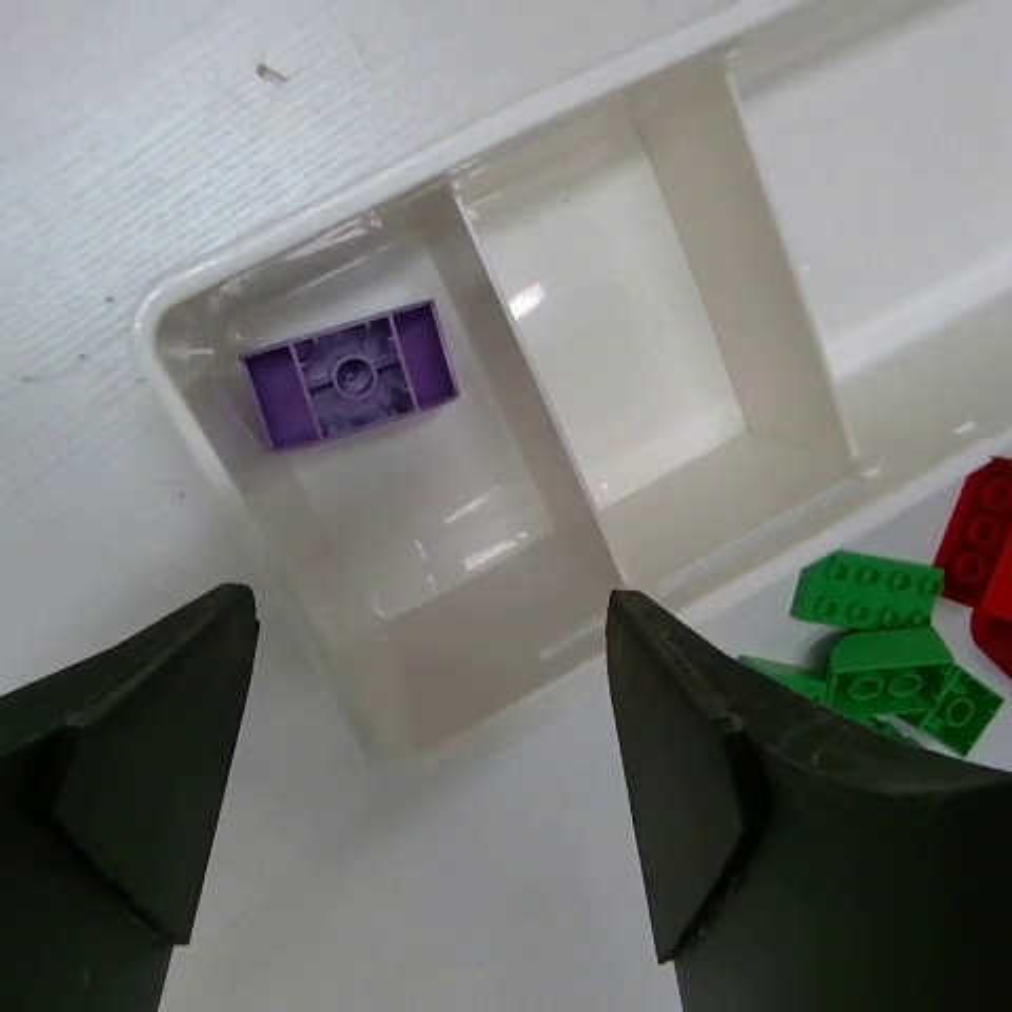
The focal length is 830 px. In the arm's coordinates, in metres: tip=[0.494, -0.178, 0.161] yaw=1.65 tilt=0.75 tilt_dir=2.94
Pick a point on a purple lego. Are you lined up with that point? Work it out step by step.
Purple lego: pixel (329, 384)
Where the gripper would land if lowered straight down: (341, 492)
Offset right in the image ≈ -0.007 m
Offset up in the image ≈ 0.038 m
Image right, in the arm's axes = (cos(yaw), sin(yaw)) = (cos(1.65), sin(1.65)) = (-0.079, 0.997)
Image up, in the arm's axes = (-sin(yaw), cos(yaw)) = (-0.997, -0.079)
Move = offset right * image right + offset up * image up = -0.007 * (-0.079, 0.997) + 0.038 * (-0.997, -0.079) = (-0.037, -0.010) m
New position = tip + move = (0.494, -0.178) + (-0.037, -0.010) = (0.457, -0.188) m
Length of the move = sqrt((-0.037)^2 + (-0.010)^2) = 0.038 m
Lined up (within 0.02 m)? 0.038 >= 0.02, so no
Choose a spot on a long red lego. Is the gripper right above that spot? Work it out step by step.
Long red lego: pixel (1008, 504)
Where the gripper would land if lowered straight down: (341, 492)
Offset right in the image ≈ 0.269 m
Offset up in the image ≈ -0.012 m
Image right, in the arm's axes = (cos(yaw), sin(yaw)) = (cos(1.65), sin(1.65)) = (-0.079, 0.997)
Image up, in the arm's axes = (-sin(yaw), cos(yaw)) = (-0.997, -0.079)
Move = offset right * image right + offset up * image up = 0.269 * (-0.079, 0.997) + (-0.012) * (-0.997, -0.079) = (-0.009, 0.269) m
New position = tip + move = (0.494, -0.178) + (-0.009, 0.269) = (0.485, 0.091) m
Length of the move = sqrt((-0.009)^2 + 0.269^2) = 0.269 m
Lined up (within 0.02 m)? 0.269 >= 0.02, so no
